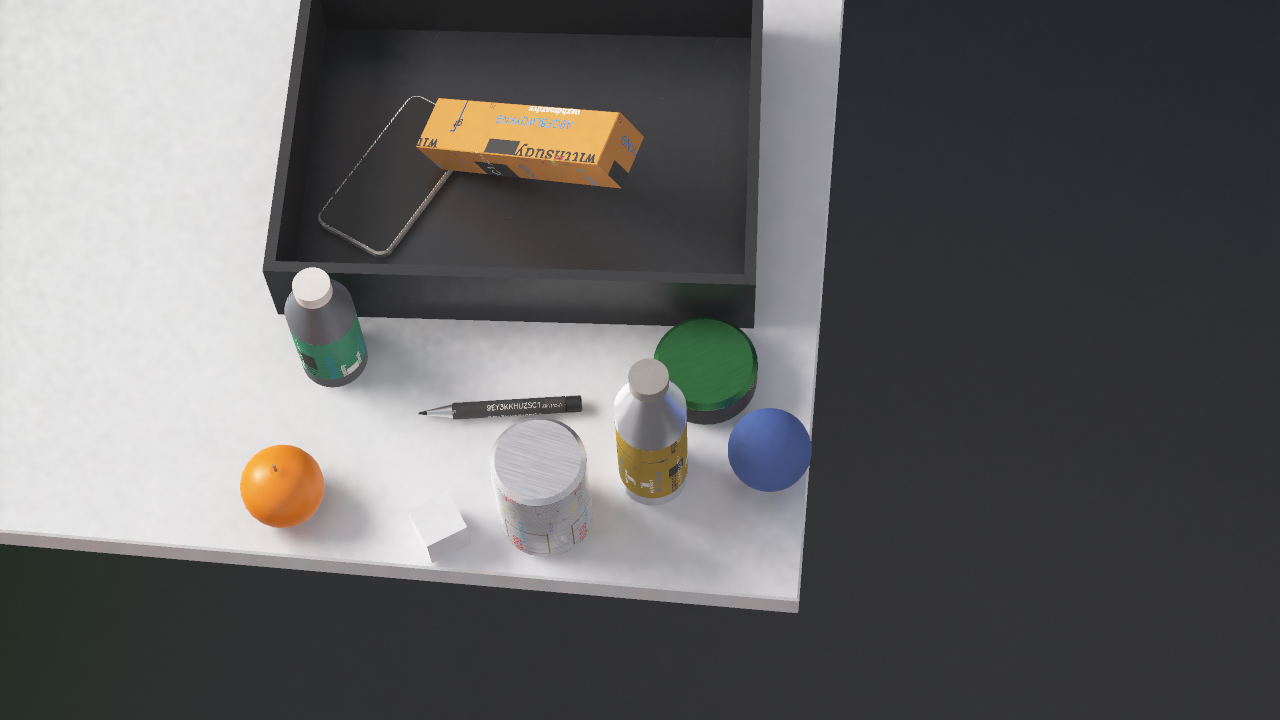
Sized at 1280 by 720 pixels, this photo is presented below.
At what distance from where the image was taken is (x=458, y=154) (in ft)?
6.174

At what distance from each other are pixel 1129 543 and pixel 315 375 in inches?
45.57

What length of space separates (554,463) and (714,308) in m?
0.226

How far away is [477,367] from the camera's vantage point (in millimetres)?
1857

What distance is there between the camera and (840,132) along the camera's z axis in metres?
2.880

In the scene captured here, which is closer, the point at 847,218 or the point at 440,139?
the point at 440,139

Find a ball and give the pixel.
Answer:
(769,449)

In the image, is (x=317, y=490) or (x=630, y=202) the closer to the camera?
(x=317, y=490)

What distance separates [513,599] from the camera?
2601mm

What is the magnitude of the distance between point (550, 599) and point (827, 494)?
1.149 ft

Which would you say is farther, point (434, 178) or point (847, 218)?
point (847, 218)

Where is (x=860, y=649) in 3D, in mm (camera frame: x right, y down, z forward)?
(252, 331, 2563)

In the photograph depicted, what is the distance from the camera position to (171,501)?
1.809 m

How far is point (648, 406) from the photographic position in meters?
1.665

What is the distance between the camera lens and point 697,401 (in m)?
1.799

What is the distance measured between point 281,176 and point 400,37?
0.218 meters

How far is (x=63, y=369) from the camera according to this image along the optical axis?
1.867 metres

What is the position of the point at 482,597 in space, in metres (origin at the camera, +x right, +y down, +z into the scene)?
(-0.183, 0.276, 2.604)

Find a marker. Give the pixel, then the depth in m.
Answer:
[508, 407], 1.825 m
